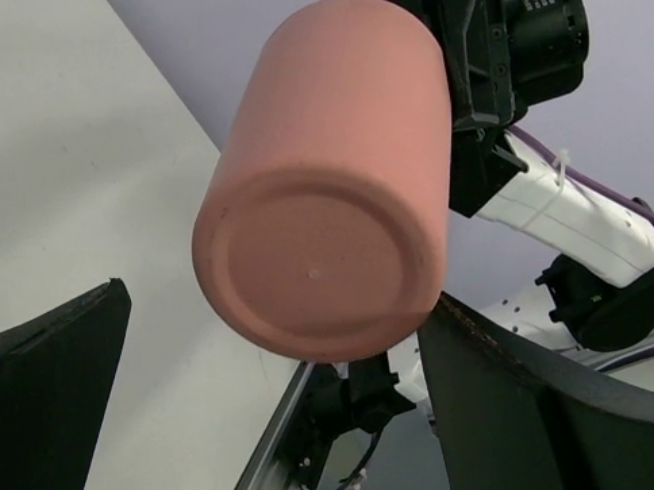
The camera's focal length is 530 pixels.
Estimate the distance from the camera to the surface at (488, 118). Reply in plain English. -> The range from the camera to the surface at (488, 118) is 253 millimeters.
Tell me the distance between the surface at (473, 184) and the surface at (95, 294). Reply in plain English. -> As the crow flies, the surface at (473, 184) to the surface at (95, 294) is 313 millimeters.
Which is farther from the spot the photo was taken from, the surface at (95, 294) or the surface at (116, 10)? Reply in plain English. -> As for the surface at (95, 294) and the surface at (116, 10), the farther away is the surface at (116, 10).
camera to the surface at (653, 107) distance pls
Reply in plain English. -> The depth of the surface at (653, 107) is 724 millimeters.
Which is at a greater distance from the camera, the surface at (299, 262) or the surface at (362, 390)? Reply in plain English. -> Seen from the camera, of the surface at (299, 262) and the surface at (362, 390) the further one is the surface at (362, 390).
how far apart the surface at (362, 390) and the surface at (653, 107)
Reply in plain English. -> Straight-line distance, the surface at (362, 390) to the surface at (653, 107): 538 millimeters.
